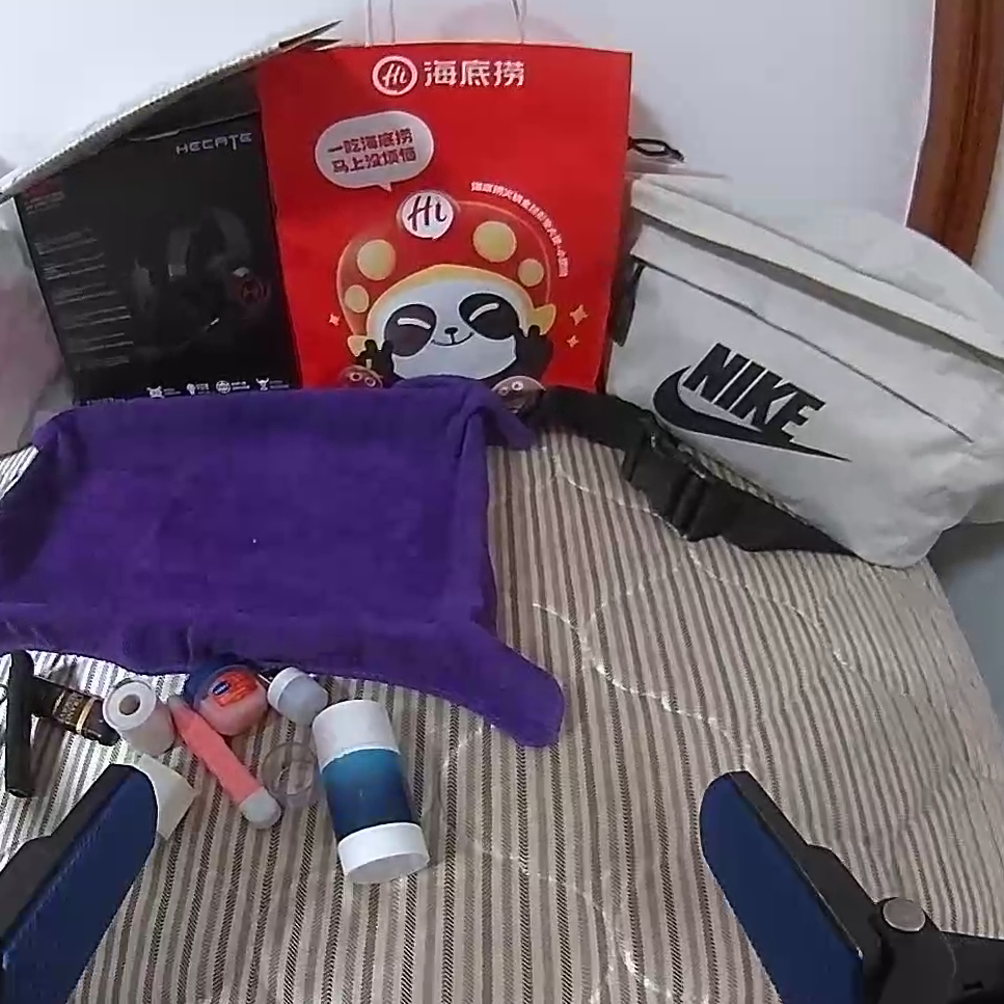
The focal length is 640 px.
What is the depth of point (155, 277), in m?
0.405
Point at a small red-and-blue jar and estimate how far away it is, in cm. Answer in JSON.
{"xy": [231, 689], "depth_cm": 29.7}
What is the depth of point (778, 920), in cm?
7.5
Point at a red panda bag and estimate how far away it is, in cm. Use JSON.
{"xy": [449, 227], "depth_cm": 36.7}
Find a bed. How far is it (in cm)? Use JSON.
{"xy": [729, 674], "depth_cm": 31.2}
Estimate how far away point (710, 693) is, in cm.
30.6
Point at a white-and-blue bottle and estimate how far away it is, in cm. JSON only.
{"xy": [371, 788], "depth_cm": 24.9}
